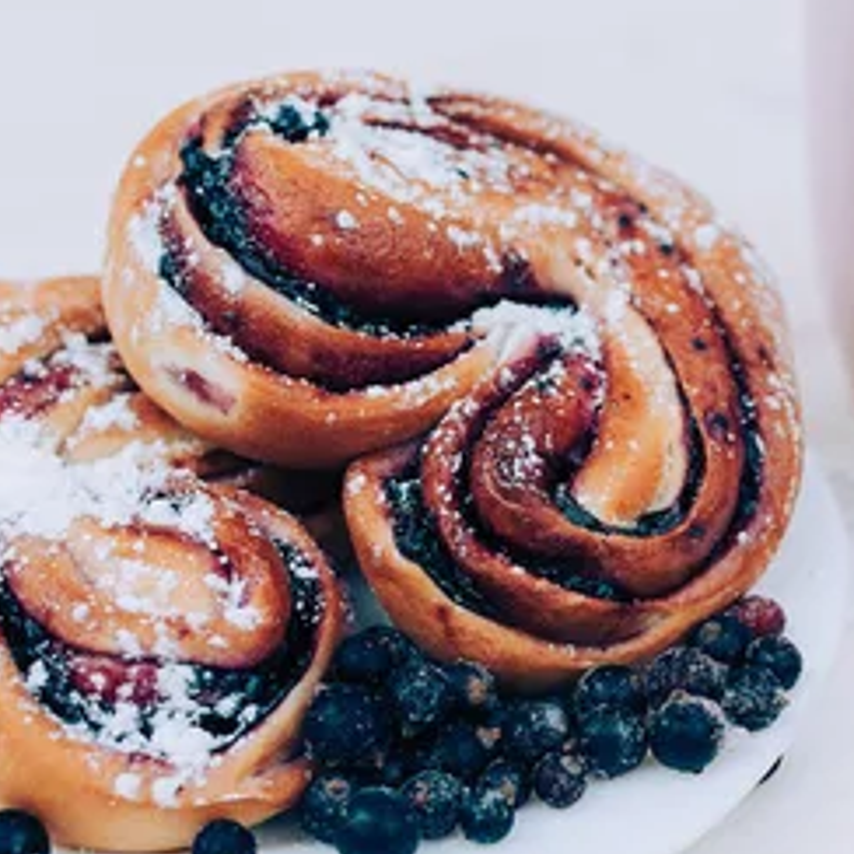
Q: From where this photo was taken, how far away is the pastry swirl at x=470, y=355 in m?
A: roughly 0.450 m
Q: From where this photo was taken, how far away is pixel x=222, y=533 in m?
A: roughly 0.432 m
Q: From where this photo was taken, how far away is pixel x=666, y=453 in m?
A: roughly 0.450 m
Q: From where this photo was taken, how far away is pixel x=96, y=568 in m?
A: roughly 0.426 m
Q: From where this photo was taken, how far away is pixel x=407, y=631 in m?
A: roughly 0.439 m
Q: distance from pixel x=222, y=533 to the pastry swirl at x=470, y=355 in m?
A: roughly 0.045 m
